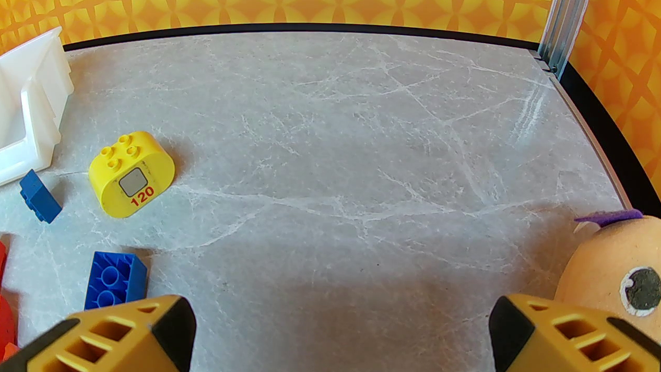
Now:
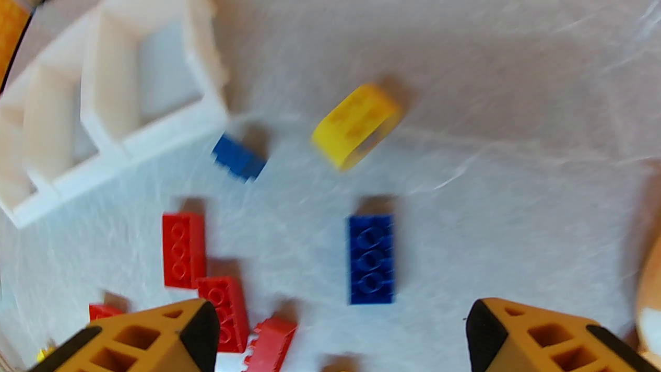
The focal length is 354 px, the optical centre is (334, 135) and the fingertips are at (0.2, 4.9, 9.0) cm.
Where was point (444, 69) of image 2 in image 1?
[238, 133]
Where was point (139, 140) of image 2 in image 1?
out of view
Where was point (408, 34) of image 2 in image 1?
[214, 106]
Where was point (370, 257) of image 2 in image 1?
[107, 300]
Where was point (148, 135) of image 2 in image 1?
out of view
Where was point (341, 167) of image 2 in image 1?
[104, 207]
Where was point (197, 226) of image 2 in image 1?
[2, 257]
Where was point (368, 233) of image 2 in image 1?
[107, 272]
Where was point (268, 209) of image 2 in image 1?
[51, 251]
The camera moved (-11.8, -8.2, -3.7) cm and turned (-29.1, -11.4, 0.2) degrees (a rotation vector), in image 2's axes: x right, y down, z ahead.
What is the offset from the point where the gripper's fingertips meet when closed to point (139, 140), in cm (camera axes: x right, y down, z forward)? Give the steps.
In image 1: out of view, so can't triangulate
Depth ≈ 27.1 cm
Right of the camera ≈ -17.1 cm
Down from the camera ≈ 0.4 cm
From the fingertips = (right, down, depth) − fingertips = (-17.1, 0.4, 27.1) − (0.2, 4.9, 9.0) = (-17.3, -4.5, 18.1) cm
Between the fingers? no
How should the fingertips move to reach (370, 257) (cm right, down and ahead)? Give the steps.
In image 1: (107, 300)
Lens distortion: too large to triangulate
Depth ≈ 23.6 cm
Right of the camera ≈ 2.5 cm
Down from the camera ≈ 8.6 cm
From the fingertips = (right, down, depth) − fingertips = (2.5, 8.6, 23.6) − (0.2, 4.9, 9.0) = (2.3, 3.7, 14.6) cm
Between the fingers? no
